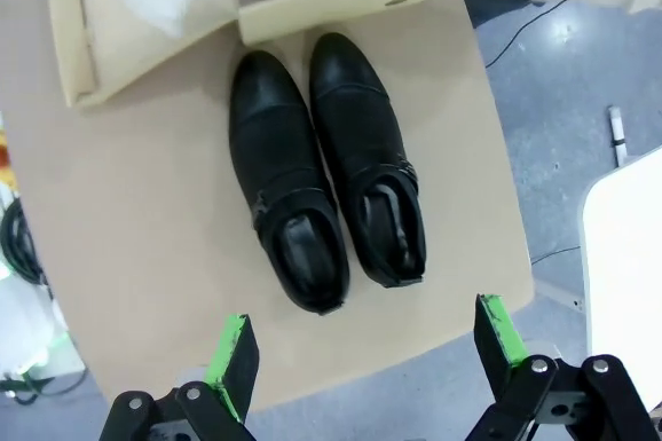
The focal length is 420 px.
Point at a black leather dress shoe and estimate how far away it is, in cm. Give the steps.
Pixel: (276, 157)
Edges: (246, 195), (324, 172)
Apparent size = √((324 - 246)² + (195 - 172)²) = 81 px
True size ≈ 8.0 cm
Depth = focal length × true size / apparent size = 420 × 8.0 / 81 = 41.5 cm
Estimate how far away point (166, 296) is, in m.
0.425
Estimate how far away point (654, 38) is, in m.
1.662
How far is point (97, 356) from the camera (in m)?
0.408
